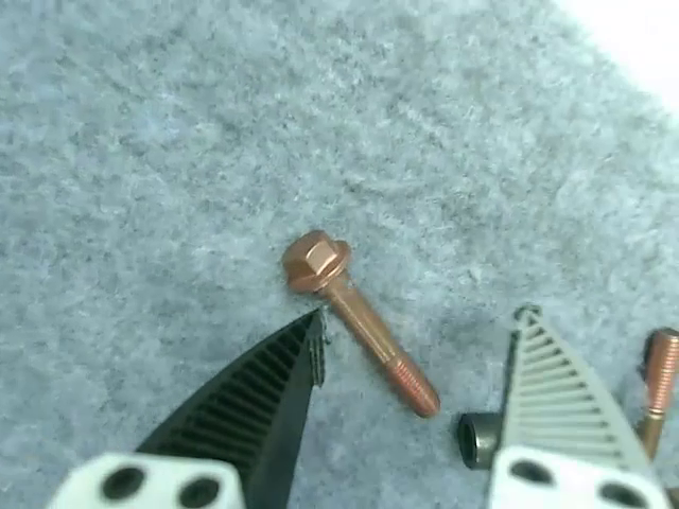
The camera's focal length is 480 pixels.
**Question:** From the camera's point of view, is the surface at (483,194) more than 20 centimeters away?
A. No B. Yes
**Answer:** A. No

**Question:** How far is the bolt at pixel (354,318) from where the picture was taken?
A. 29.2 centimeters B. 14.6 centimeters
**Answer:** B. 14.6 centimeters

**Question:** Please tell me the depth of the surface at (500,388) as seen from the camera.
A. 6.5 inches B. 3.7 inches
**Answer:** A. 6.5 inches

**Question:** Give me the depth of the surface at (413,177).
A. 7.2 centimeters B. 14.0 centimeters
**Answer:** B. 14.0 centimeters

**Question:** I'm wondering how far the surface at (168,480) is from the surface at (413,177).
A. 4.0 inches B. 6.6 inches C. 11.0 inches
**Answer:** A. 4.0 inches

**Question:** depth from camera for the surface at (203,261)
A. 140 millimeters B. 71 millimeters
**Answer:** A. 140 millimeters

